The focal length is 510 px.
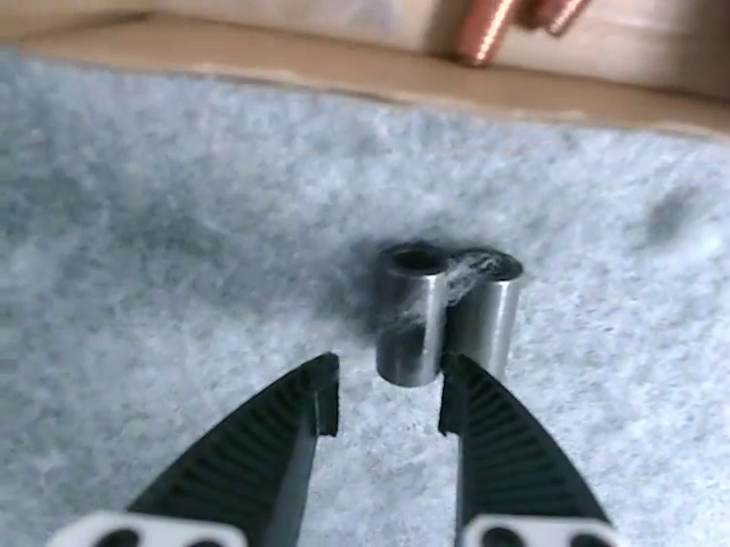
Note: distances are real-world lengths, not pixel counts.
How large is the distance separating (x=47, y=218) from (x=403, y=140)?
8.7 cm

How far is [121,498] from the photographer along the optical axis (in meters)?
0.17

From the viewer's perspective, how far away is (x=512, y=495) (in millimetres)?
84

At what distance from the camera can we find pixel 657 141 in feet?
0.40

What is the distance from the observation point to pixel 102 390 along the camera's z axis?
0.15m

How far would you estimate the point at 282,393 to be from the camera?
0.11m

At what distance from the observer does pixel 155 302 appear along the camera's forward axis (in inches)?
5.38

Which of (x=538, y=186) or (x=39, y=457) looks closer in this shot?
(x=538, y=186)

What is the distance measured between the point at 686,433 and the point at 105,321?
0.590 ft

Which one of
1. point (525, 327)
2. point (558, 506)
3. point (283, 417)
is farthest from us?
point (525, 327)

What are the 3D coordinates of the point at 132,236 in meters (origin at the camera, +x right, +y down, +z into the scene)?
(-0.060, -0.009, 0.127)

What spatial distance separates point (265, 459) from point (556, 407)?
0.337 feet

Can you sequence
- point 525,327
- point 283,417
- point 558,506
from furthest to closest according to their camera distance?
point 525,327 → point 283,417 → point 558,506

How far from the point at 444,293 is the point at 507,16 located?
62 mm

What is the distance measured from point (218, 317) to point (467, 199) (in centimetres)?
7.3

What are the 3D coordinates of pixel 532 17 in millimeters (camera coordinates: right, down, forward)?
(31, -52, 105)

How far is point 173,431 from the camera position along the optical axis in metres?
0.16

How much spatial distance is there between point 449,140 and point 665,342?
89 millimetres

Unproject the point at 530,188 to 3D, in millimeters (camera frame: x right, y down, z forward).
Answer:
(37, -21, 125)

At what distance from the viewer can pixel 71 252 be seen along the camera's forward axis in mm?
128

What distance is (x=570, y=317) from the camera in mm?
145

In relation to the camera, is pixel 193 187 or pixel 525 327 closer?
pixel 193 187

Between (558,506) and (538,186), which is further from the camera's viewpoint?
(538,186)
